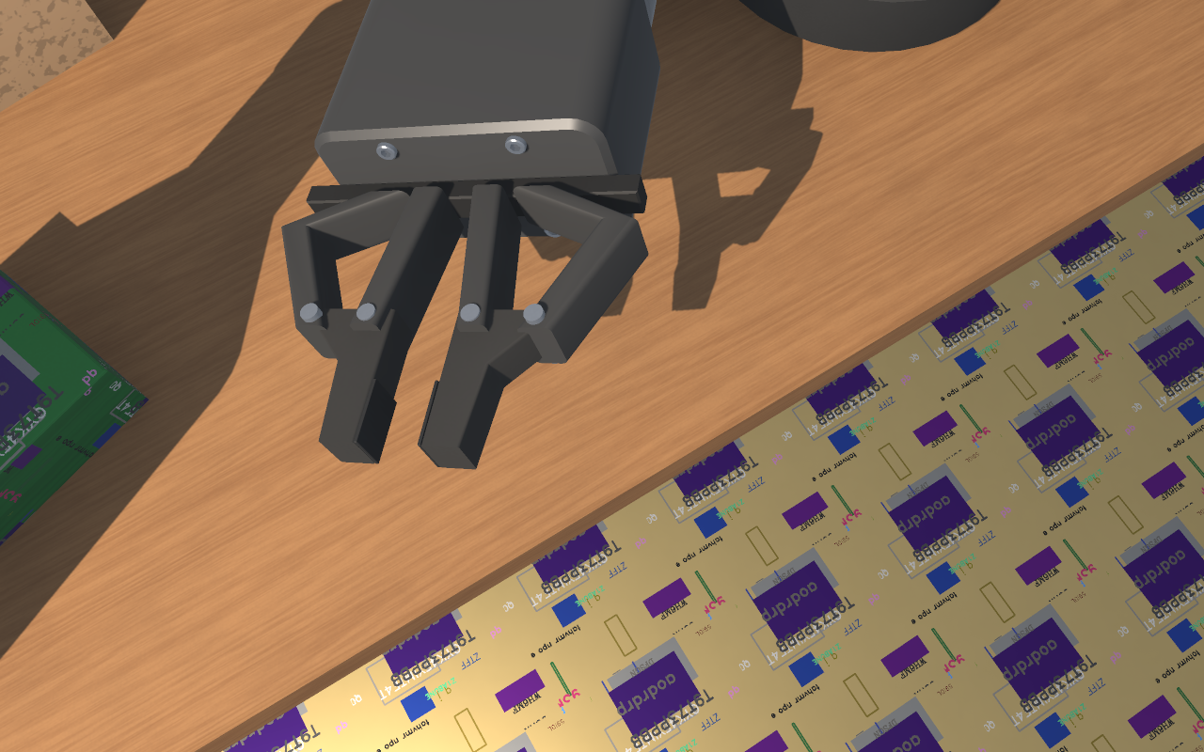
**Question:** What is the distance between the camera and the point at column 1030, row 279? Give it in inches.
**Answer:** 54.3

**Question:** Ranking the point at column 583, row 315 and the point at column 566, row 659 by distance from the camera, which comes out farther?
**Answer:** point at column 566, row 659

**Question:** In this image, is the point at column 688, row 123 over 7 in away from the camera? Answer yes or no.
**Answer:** Yes

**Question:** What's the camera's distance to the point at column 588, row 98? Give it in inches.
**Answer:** 8.8

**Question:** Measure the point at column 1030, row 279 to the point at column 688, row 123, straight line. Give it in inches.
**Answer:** 46.2

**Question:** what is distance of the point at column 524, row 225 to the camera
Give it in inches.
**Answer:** 10.1

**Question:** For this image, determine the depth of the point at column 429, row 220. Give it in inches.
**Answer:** 9.3

